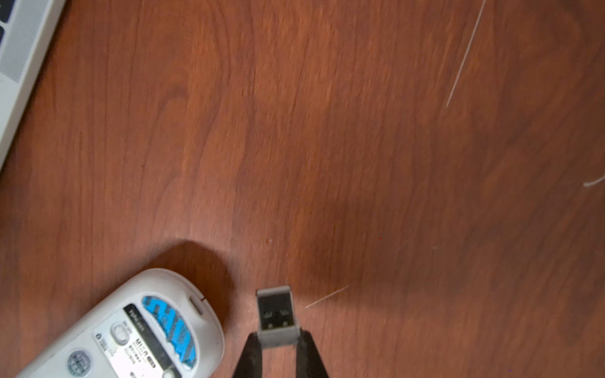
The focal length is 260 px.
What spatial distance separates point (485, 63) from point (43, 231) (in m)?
0.23

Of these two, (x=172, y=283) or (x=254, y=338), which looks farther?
(x=172, y=283)

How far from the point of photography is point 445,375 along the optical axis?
0.457ft

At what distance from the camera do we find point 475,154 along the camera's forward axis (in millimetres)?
130

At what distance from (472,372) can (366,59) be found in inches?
6.21

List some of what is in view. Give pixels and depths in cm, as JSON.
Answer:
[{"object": "wireless mouse receiver", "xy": [276, 313], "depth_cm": 9.2}, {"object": "upturned white mouse", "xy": [112, 358], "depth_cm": 10.3}, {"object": "bare table", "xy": [385, 133], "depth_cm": 12.7}]

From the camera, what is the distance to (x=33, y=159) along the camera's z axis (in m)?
0.12

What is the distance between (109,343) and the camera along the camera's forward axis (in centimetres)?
10.3

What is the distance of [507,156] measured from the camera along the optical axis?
130 millimetres

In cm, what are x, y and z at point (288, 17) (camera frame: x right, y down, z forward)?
(-0.7, -7.3, 12.1)

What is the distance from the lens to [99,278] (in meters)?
0.13

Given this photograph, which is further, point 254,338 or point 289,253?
point 289,253

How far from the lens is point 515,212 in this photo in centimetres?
13.3

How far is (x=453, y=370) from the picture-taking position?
0.457ft

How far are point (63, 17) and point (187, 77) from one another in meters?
0.06

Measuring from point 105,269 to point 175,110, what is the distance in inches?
3.40

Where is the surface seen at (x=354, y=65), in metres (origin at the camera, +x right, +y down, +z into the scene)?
(0.023, -0.053, 0.124)
